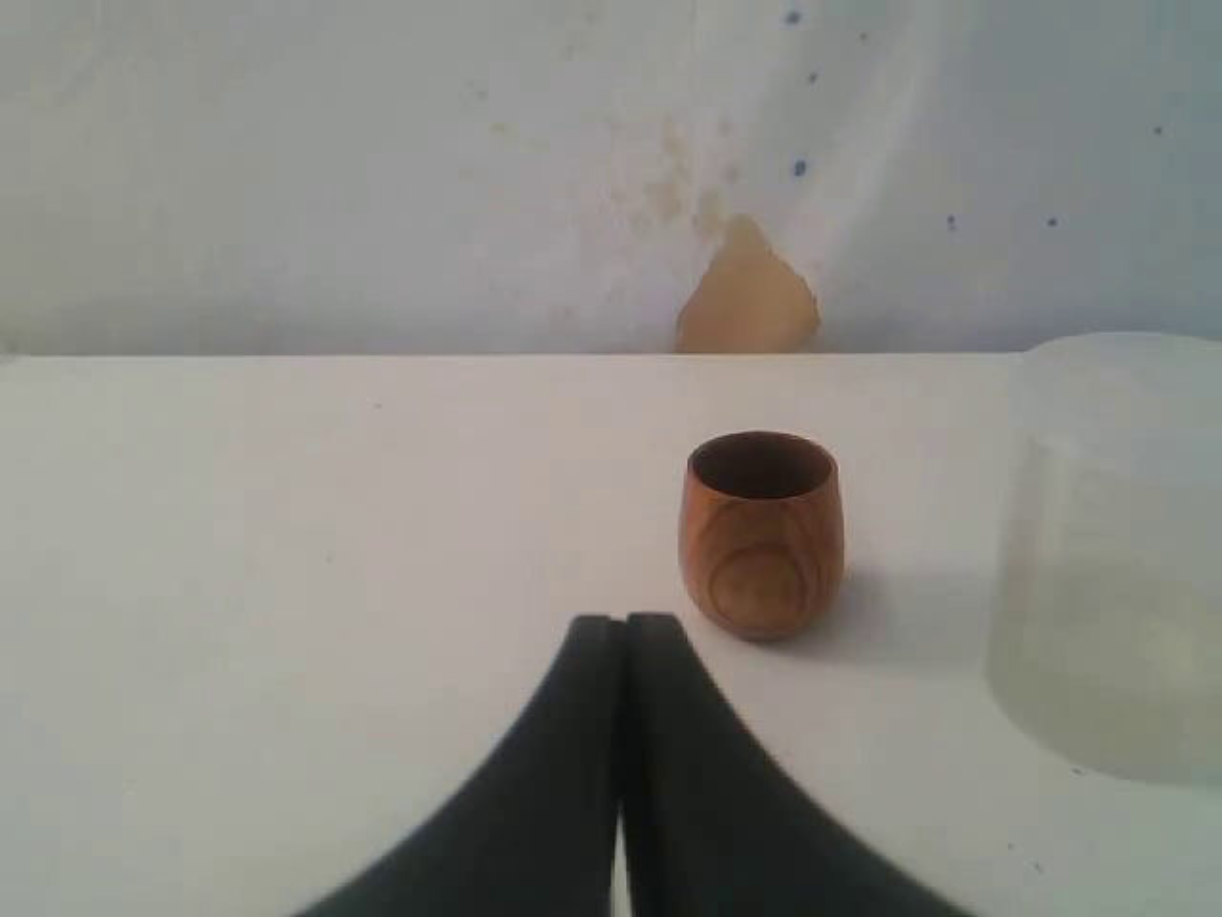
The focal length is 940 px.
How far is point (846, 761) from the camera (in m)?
0.360
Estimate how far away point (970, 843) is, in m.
0.324
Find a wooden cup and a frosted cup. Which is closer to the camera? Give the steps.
Wooden cup: pixel (762, 532), depth ≈ 39.7 cm
Frosted cup: pixel (1116, 556), depth ≈ 32.0 cm
Depths: 32.0 < 39.7
Closer: frosted cup
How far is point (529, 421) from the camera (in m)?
0.663
